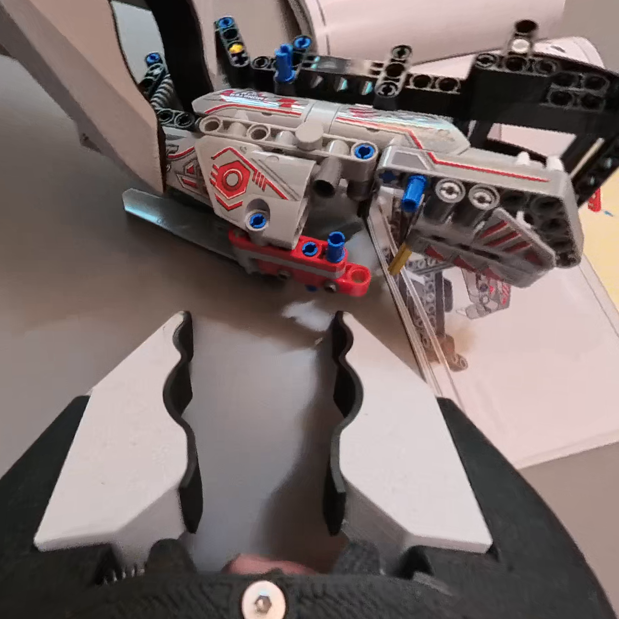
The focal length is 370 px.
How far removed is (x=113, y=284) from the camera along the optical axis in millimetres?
152

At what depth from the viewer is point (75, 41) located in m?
0.085

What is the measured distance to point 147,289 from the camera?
0.502ft

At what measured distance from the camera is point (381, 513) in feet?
0.208

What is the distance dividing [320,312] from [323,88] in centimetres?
7.8

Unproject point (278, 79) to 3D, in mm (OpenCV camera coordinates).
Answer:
(-12, -72, 127)

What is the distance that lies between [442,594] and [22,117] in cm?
24.5

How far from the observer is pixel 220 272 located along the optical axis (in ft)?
0.525

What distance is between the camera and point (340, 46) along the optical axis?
0.639 ft

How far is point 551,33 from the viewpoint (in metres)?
0.229

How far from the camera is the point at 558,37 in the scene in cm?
23.4

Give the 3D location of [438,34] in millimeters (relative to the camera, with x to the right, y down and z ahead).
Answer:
(60, -133, 210)

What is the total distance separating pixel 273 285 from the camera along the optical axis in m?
0.161

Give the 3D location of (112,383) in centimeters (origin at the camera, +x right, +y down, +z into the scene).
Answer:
(-5.1, 1.9, 8.7)

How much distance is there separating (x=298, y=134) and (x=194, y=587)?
0.110m

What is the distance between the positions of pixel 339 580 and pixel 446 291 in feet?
0.453
